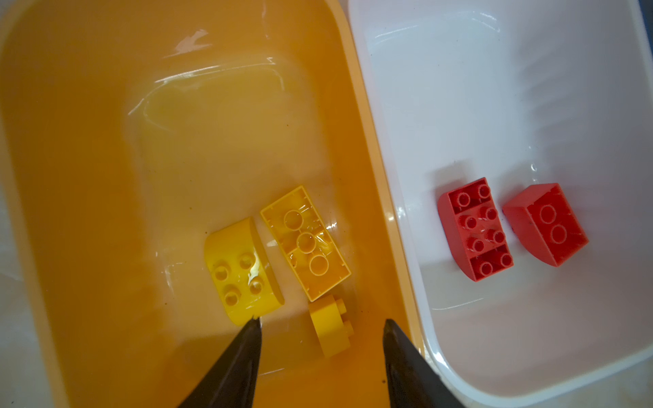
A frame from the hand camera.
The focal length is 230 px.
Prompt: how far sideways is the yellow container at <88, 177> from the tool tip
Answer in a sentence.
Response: Relative to the jaws, the side-to-side position of the yellow container at <88, 177> is 132 millimetres to the left.

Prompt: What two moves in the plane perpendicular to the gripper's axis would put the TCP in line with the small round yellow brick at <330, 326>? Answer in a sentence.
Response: It's 7 millimetres to the right and 56 millimetres down in the gripper's frame.

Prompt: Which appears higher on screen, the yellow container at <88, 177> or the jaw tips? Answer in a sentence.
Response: In the photo, the yellow container at <88, 177> appears higher than the jaw tips.

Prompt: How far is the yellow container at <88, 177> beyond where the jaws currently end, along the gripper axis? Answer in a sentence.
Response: The gripper's remaining advance to be level with the yellow container at <88, 177> is 62 millimetres.

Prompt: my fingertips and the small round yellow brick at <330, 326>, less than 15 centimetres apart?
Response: yes

